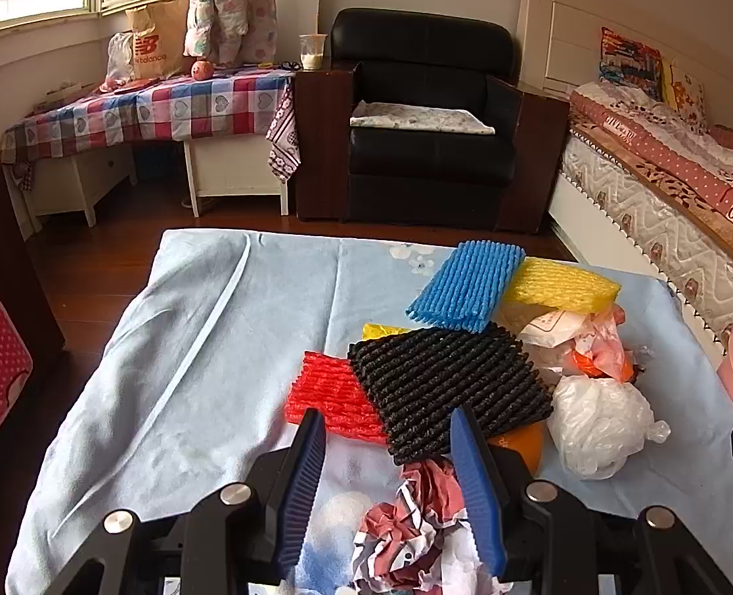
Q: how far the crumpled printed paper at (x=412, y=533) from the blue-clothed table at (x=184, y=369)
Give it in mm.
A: 192 mm
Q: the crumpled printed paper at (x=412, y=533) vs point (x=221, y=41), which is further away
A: point (x=221, y=41)
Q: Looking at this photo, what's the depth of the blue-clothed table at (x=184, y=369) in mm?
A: 264 mm
